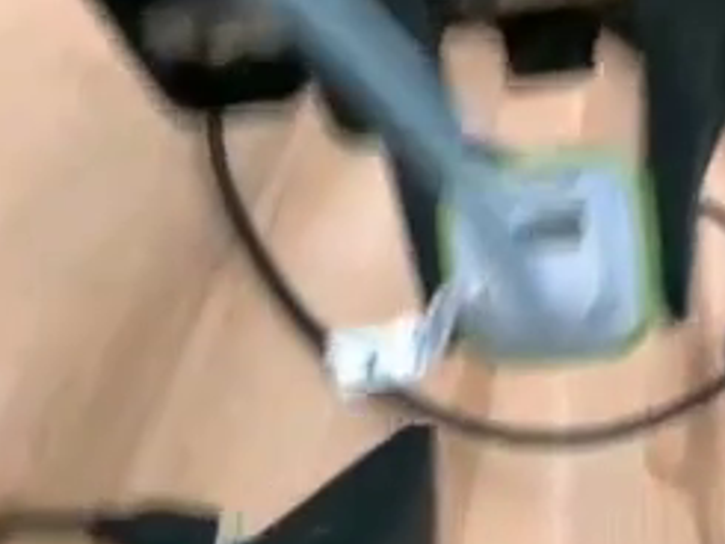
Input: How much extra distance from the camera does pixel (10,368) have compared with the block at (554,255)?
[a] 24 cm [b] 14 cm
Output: [b] 14 cm
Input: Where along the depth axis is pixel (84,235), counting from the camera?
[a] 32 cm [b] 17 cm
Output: [a] 32 cm
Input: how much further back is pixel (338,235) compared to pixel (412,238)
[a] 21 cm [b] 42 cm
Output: [a] 21 cm
